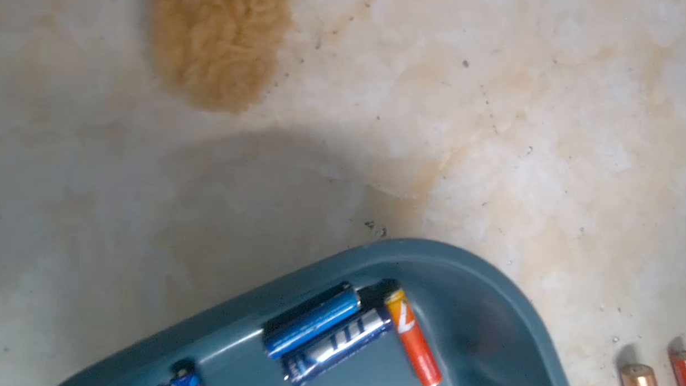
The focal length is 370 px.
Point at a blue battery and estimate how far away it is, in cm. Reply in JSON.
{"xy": [307, 362], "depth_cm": 15.0}
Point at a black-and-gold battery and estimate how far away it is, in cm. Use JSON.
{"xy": [637, 374], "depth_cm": 18.4}
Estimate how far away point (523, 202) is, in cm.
18.8
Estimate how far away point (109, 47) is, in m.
0.15
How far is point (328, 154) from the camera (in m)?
0.17
